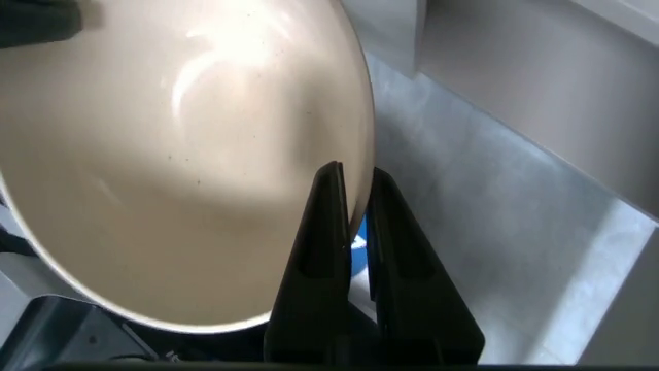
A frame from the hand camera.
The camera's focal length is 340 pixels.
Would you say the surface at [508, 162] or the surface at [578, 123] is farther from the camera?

the surface at [508, 162]

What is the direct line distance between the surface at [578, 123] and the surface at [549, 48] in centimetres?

10.5 centimetres

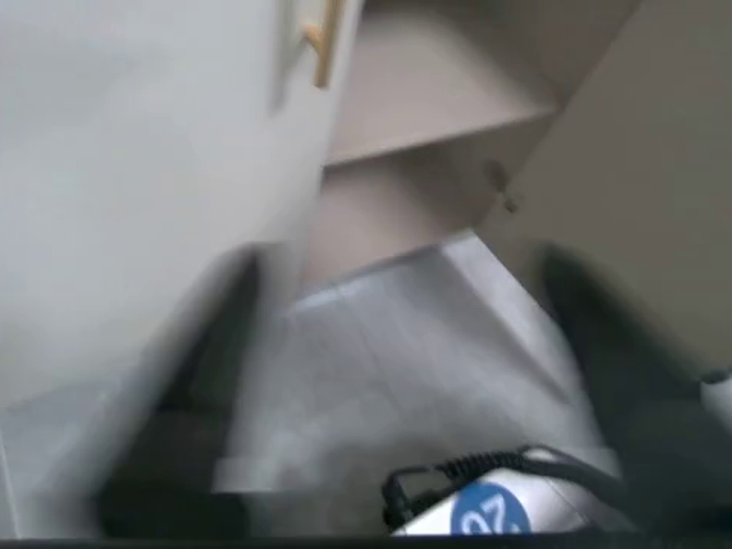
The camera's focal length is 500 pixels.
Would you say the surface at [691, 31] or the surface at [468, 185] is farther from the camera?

the surface at [468, 185]

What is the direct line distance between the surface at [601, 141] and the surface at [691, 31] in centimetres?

15.4 centimetres

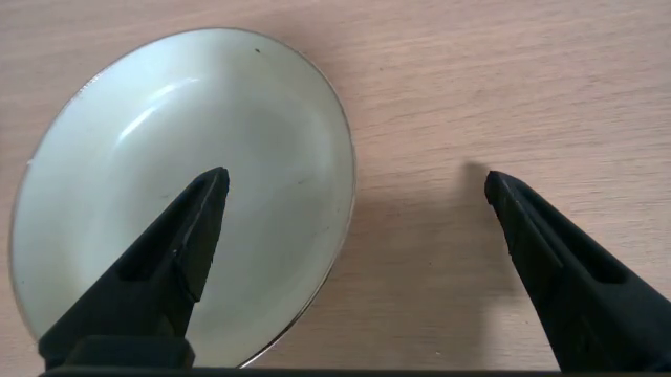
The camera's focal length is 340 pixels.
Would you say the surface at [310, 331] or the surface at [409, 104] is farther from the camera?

the surface at [409, 104]

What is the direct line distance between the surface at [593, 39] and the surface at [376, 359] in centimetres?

17.5 centimetres

